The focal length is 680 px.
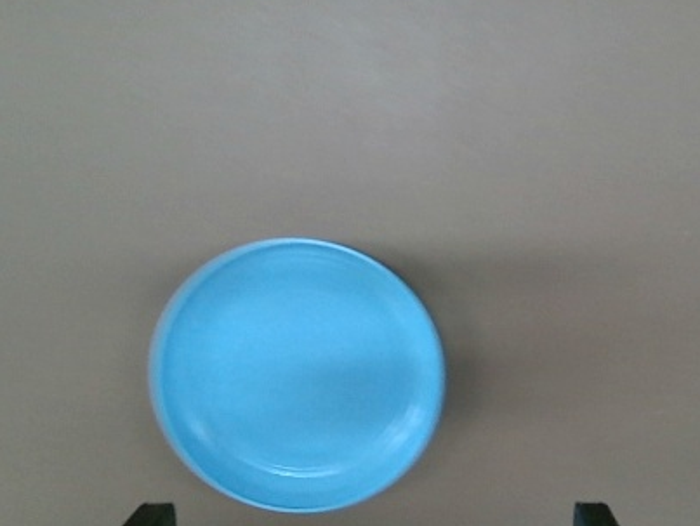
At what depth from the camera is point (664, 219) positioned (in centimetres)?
45.9

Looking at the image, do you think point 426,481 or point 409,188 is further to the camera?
point 426,481

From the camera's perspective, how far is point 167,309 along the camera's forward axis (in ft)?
1.525

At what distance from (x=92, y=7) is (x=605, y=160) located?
35.7 cm

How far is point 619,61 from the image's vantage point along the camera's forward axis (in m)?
0.442

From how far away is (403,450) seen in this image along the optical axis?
0.476 metres

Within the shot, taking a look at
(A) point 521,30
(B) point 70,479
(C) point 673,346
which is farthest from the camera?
(B) point 70,479

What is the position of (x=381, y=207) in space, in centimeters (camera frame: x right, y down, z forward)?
(2.3, -3.9, 46.9)

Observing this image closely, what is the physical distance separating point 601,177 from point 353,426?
251mm

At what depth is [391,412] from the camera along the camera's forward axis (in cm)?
48.4

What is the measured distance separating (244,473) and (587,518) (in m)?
0.392

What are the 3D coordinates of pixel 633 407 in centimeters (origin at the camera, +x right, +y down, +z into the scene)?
(21.2, 10.8, 48.5)

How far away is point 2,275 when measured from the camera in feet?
1.611

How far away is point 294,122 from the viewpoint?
1.515ft

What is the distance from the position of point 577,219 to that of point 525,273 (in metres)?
0.053

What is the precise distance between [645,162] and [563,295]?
11.0cm

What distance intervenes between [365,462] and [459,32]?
309mm

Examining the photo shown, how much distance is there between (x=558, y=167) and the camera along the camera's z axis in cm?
45.7

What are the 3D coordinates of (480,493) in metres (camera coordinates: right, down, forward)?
(0.099, 0.175, 0.503)

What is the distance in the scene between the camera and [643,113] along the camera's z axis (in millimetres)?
447

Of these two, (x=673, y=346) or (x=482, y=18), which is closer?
(x=482, y=18)

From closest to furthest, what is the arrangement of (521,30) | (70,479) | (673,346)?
(521,30) < (673,346) < (70,479)

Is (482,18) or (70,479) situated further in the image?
(70,479)
